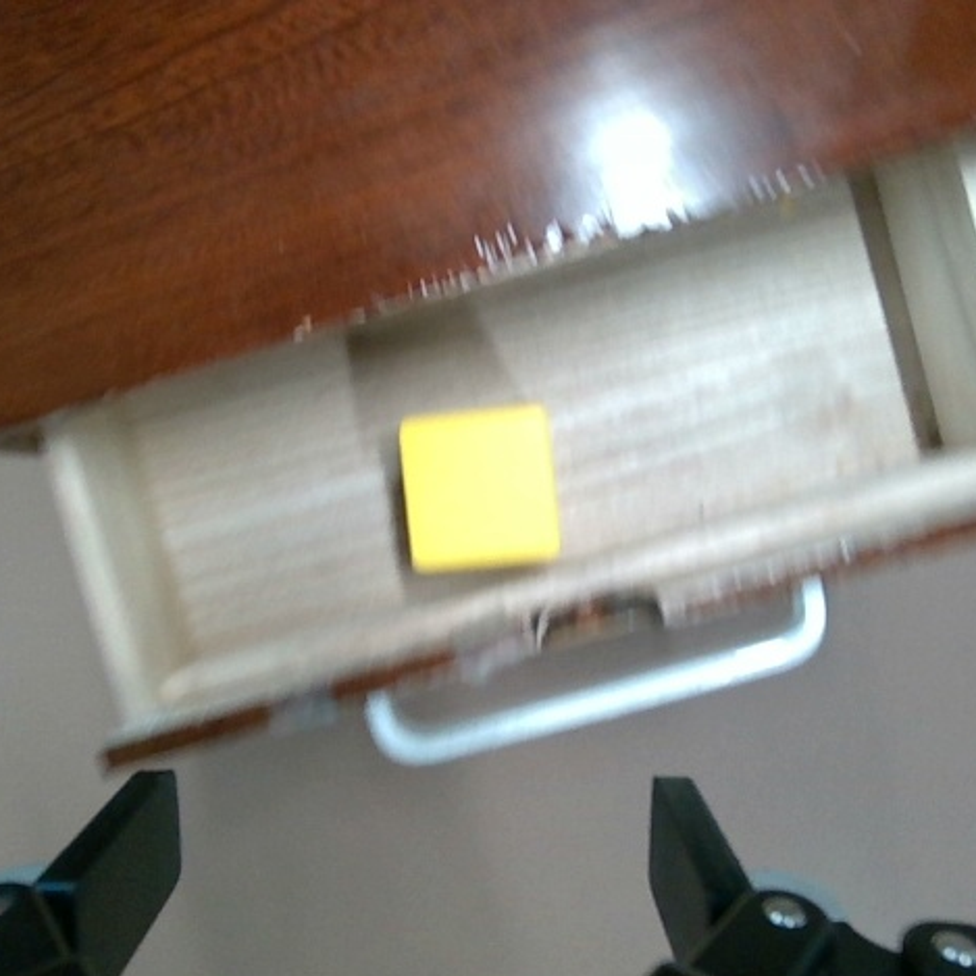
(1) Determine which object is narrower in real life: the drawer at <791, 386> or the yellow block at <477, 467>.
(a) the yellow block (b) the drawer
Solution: (a)
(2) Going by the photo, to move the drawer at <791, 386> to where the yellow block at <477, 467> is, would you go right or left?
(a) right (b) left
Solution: (b)
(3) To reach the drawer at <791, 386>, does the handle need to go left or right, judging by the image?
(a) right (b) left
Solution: (a)
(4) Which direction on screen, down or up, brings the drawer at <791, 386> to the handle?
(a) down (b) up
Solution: (a)
